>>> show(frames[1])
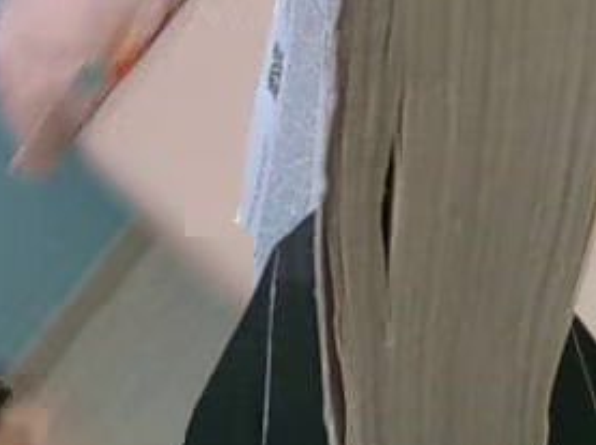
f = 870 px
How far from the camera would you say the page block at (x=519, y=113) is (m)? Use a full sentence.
From the viewpoint of this photo, the page block at (x=519, y=113) is 0.059 m away.
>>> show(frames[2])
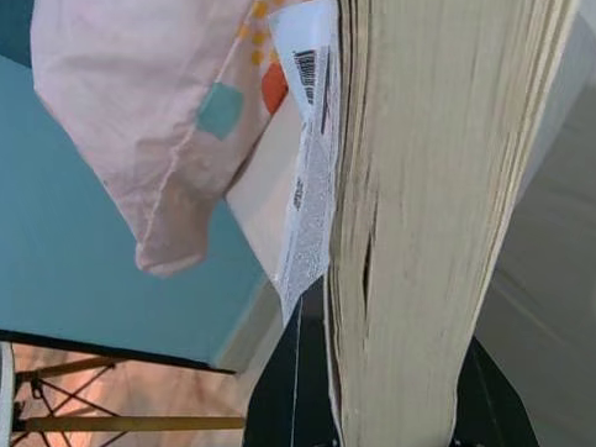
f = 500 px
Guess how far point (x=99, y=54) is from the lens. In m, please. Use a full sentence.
The distance between the lens and point (x=99, y=54) is 0.331 m.
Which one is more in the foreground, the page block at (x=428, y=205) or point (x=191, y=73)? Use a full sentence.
Of the two, the page block at (x=428, y=205) and point (x=191, y=73), the one nearest the camera is the page block at (x=428, y=205).
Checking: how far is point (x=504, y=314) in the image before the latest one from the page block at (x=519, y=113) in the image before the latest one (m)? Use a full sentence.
The 3D distance between point (x=504, y=314) in the image before the latest one and the page block at (x=519, y=113) in the image before the latest one comes to 0.014 m.
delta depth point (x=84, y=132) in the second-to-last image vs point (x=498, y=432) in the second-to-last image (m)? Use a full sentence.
Seen from the camera, point (x=84, y=132) in the second-to-last image lies further off than point (x=498, y=432) in the second-to-last image by about 1.025 m.
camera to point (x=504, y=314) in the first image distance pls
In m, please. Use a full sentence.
Along the camera's viewing axis, point (x=504, y=314) in the first image is 0.062 m out.
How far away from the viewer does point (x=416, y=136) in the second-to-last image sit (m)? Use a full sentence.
Measured from the camera, point (x=416, y=136) in the second-to-last image is 0.060 m away.
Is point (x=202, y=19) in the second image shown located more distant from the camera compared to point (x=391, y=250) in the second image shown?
yes
